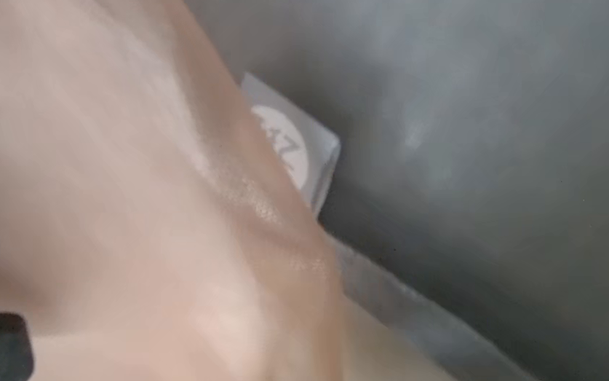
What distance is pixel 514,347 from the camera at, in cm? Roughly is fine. 9 cm
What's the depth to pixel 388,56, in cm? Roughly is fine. 8 cm
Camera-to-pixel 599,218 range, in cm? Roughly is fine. 8 cm
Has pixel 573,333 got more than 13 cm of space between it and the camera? no
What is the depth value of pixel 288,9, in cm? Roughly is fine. 8 cm
